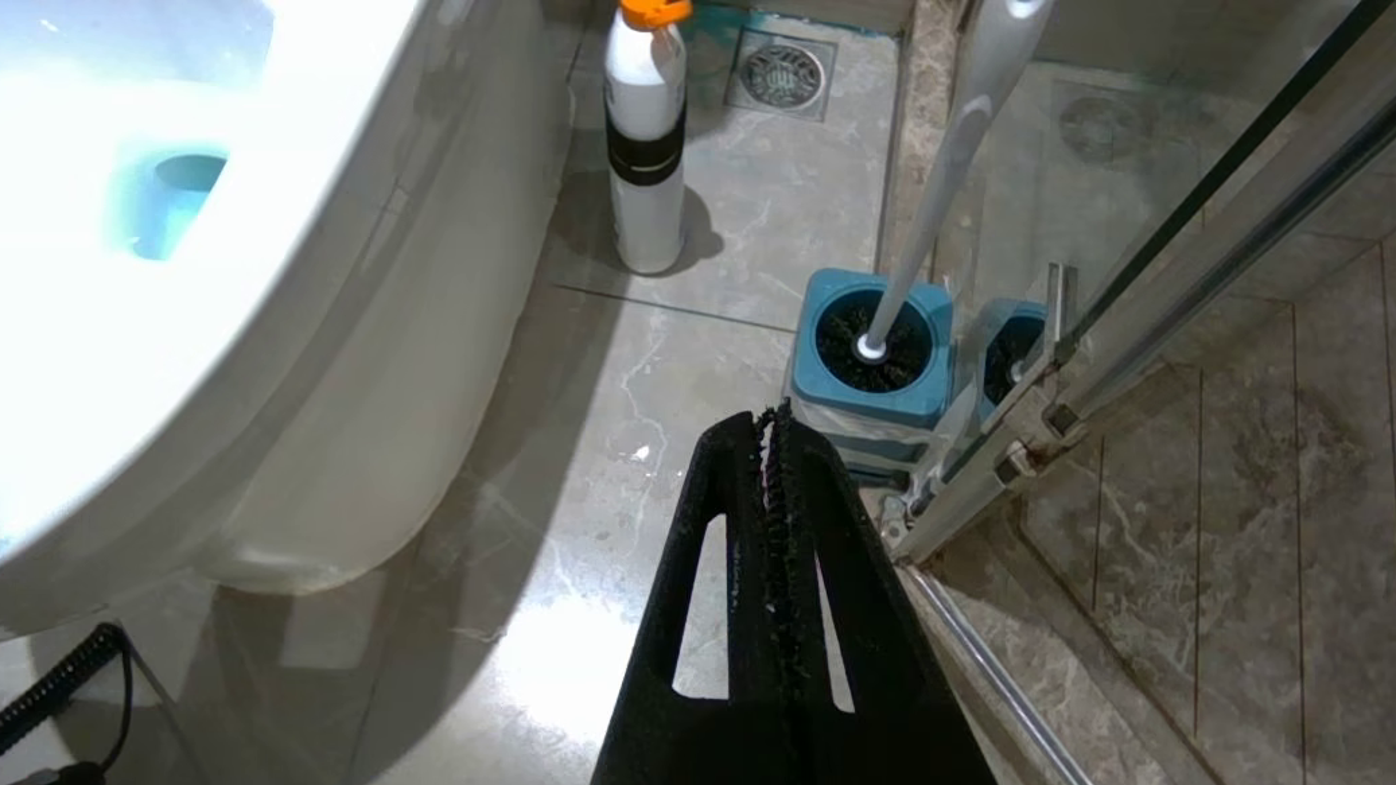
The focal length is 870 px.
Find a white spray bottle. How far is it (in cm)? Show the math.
Position in the image: (646, 135)
Opposite edges: (606, 134), (684, 138)
Size in the image = sqrt((684 - 606)^2 + (138 - 134)^2) = 78 px
True size ≈ 5.7 cm
Distance from the camera = focal length * true size / size in the image = 870 * 5.7 / 78 = 63.6 cm
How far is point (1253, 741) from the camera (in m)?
0.65
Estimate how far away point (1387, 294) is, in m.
0.77
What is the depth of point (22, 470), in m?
0.29
